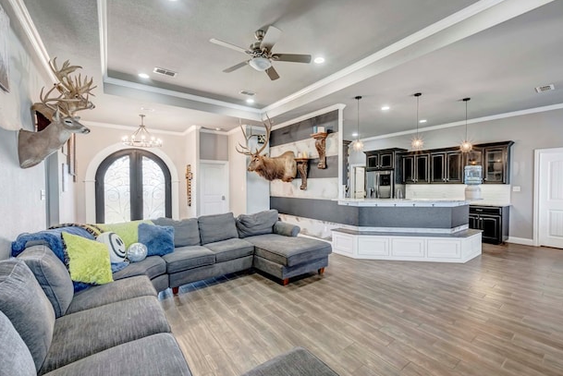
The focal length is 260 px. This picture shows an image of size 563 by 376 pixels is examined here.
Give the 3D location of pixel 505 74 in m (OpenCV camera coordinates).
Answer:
(3.39, -1.72, 3.90)

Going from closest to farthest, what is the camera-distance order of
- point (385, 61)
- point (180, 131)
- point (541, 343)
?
point (541, 343), point (385, 61), point (180, 131)

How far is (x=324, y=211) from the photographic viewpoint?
576 cm

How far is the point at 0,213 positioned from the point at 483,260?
21.0ft

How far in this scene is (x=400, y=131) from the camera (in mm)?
8229

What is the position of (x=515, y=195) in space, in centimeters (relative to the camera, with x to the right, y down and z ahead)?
(543, 17, 596)

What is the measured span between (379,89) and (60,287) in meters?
4.74

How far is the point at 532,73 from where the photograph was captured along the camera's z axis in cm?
387

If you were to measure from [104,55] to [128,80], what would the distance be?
3.49ft

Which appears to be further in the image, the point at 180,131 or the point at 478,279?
the point at 180,131

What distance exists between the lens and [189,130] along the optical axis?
7444 mm

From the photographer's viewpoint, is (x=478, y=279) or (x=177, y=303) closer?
(x=177, y=303)

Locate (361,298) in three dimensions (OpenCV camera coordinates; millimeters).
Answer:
(976, 1344, 3133)

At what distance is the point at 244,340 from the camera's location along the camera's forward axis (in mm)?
2350

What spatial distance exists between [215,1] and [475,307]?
4.32 metres

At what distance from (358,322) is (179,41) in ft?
13.0

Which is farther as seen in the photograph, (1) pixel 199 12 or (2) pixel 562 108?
(2) pixel 562 108

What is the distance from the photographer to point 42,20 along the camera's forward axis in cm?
260

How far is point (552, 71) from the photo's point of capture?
3.79m

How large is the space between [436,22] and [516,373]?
11.3ft

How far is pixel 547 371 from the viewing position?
190 cm

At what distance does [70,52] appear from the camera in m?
3.16

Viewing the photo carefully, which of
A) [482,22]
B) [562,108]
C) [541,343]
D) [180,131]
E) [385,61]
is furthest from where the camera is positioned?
[180,131]
